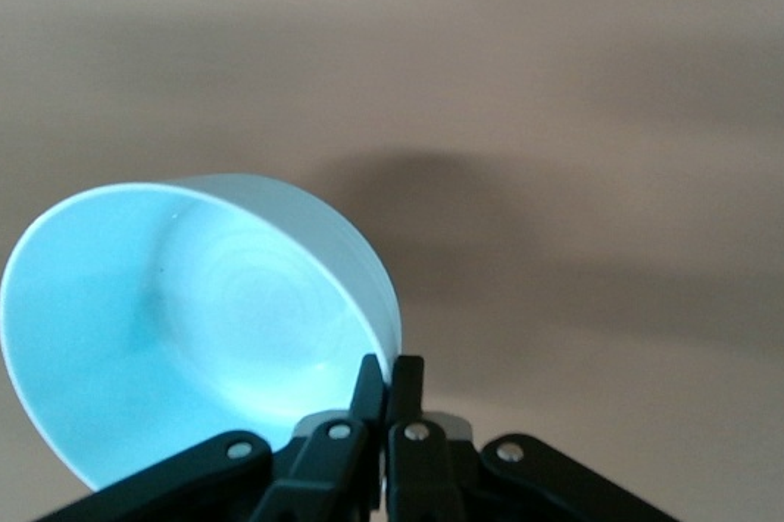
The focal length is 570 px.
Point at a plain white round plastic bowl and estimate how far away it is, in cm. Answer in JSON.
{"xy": [175, 313], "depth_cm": 19.3}
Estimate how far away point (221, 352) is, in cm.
19.6
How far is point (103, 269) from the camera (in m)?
0.174
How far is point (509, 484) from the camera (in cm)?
10.2
